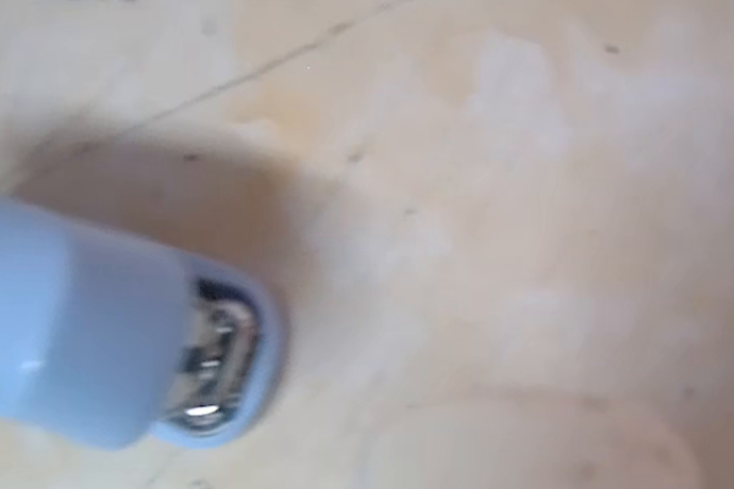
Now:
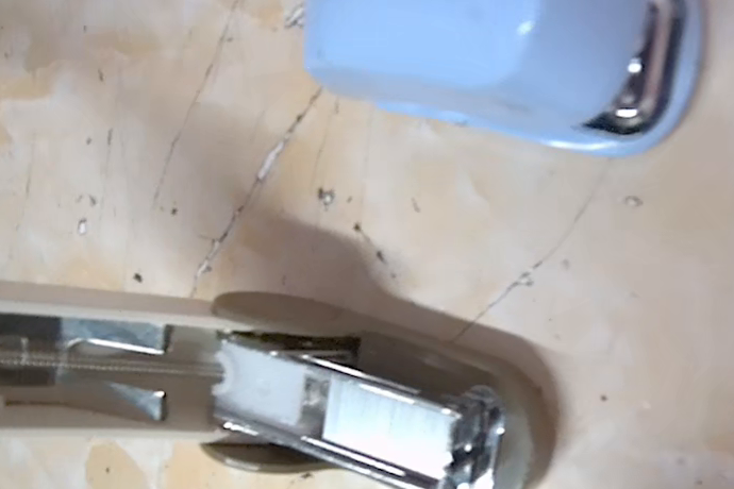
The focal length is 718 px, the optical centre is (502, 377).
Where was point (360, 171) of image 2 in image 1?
out of view
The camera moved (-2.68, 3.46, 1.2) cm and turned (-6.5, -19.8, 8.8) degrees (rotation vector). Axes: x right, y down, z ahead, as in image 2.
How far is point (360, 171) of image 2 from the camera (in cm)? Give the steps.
Match in image 1: out of view, so can't triangulate
Depth: about 14.2 cm
